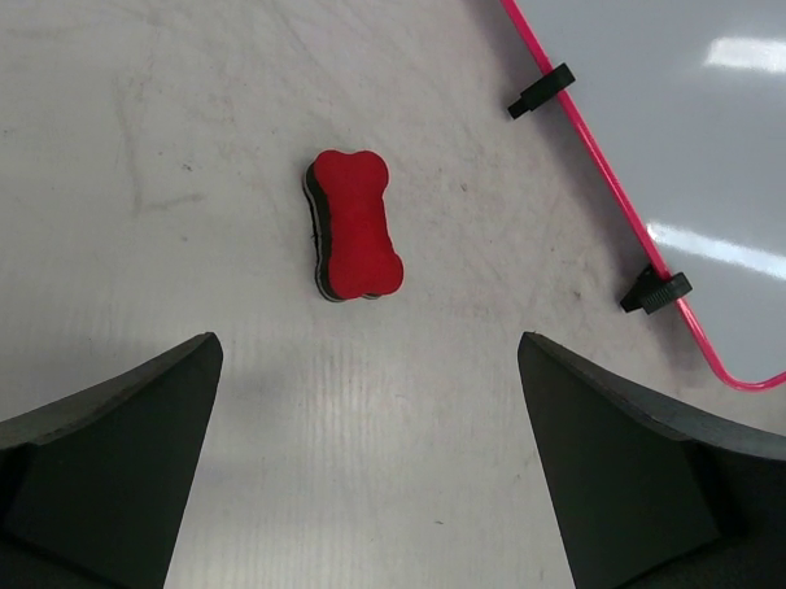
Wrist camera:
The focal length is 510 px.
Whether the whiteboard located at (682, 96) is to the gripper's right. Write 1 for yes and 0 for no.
1
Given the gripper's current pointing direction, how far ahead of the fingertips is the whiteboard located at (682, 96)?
About 19.4 centimetres.
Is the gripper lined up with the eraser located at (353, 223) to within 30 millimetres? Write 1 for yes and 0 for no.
0
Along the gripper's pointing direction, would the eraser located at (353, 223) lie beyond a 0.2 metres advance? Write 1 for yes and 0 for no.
0
